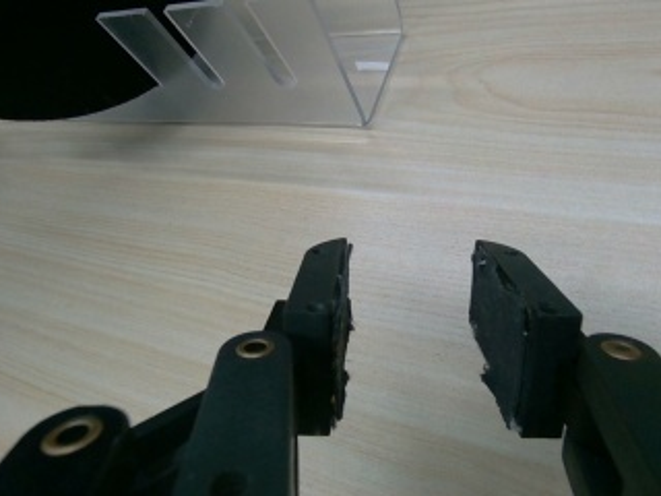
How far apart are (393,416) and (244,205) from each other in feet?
0.388

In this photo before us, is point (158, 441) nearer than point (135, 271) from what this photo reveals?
Yes

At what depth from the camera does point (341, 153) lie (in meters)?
0.206

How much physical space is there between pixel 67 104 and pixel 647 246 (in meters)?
0.248

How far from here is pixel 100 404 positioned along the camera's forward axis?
0.635 ft

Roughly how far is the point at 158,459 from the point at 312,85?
16.3 cm

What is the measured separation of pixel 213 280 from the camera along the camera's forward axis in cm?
20.0

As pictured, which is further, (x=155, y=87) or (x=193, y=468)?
(x=155, y=87)

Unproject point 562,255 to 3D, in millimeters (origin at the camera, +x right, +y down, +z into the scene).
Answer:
(80, 2, 148)

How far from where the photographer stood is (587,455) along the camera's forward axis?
0.065m

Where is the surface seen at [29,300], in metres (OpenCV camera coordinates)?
(-0.152, 0.027, 0.241)

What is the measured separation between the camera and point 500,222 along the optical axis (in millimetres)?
162

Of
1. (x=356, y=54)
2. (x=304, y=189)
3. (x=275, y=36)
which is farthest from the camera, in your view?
(x=356, y=54)

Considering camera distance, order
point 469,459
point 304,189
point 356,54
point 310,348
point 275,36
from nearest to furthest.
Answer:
1. point 310,348
2. point 469,459
3. point 275,36
4. point 304,189
5. point 356,54

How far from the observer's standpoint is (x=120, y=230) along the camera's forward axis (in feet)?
0.789

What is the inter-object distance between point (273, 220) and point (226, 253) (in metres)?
0.026

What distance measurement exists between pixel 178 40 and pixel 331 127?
7.6 centimetres

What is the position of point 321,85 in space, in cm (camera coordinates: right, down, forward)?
(-0.4, -6.9, 19.1)

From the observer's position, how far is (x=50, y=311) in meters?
0.232

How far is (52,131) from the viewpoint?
0.311 meters

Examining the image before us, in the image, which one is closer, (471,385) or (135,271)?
(471,385)

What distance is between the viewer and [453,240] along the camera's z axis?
0.544 feet

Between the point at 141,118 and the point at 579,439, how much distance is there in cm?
26.9
